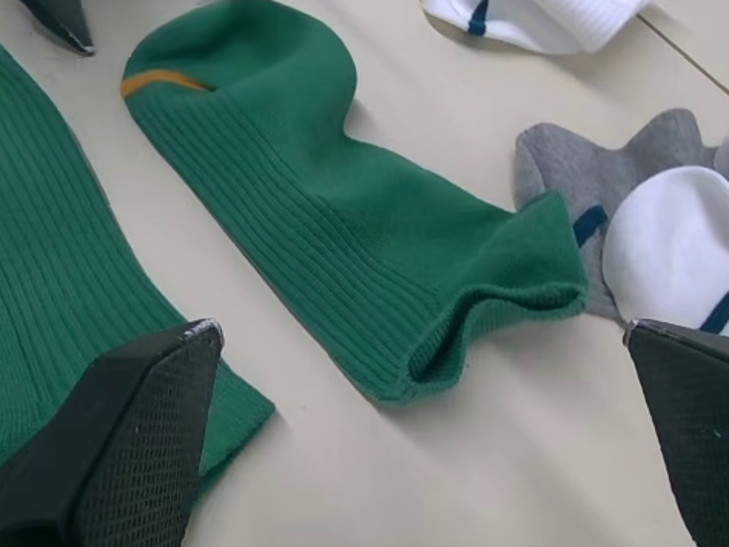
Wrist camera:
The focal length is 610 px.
How far from the camera would you say the spot at (711, 339) is? Around 3.4 inches.
How far away from the viewer does the spot at (456, 413) sit? I'd say 7.2 inches.
How far away does the spot at (287, 501) sit from the point where this was shot? 6.4 inches or so.
Relative to the camera, is the spot at (674, 91) nearer than the spot at (139, 140)? (Y/N) N.
I want to know how far the spot at (117, 221) is from the camera. Approximately 7.9 inches.
